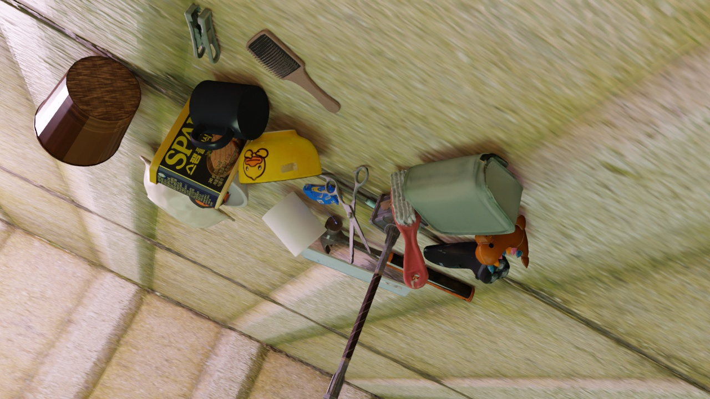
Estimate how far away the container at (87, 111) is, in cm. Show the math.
Edges: (126, 67), (53, 157)
Actual size parallel to the image plane ~ 18.0 cm
Size in the image = sqrt((126 - 53)**2 + (157 - 67)**2) = 116 px
Focal length ~ 510 px
Depth = focal length * actual size / size in the image = 510 * 18.0 / 116 = 79.1 cm
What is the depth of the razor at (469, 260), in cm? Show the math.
Edges: (425, 246), (505, 276)
Actual size parallel to the image plane ~ 13.7 cm
Size in the image = sqrt((505 - 425)**2 + (276 - 246)**2) = 85 px
Depth = focal length * actual size / size in the image = 510 * 13.7 / 85 = 82.2 cm
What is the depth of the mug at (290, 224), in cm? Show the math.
Edges: (276, 203), (311, 243)
Actual size parallel to the image plane ~ 9.6 cm
Size in the image = sqrt((311 - 276)**2 + (243 - 203)**2) = 53 px
Depth = focal length * actual size / size in the image = 510 * 9.6 / 53 = 92.4 cm
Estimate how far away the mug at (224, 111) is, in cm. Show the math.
Edges: (188, 114), (269, 114)
Actual size parallel to the image plane ~ 10.5 cm
Size in the image = 269 - 188 = 81 px
Depth = focal length * actual size / size in the image = 510 * 10.5 / 81 = 66.1 cm
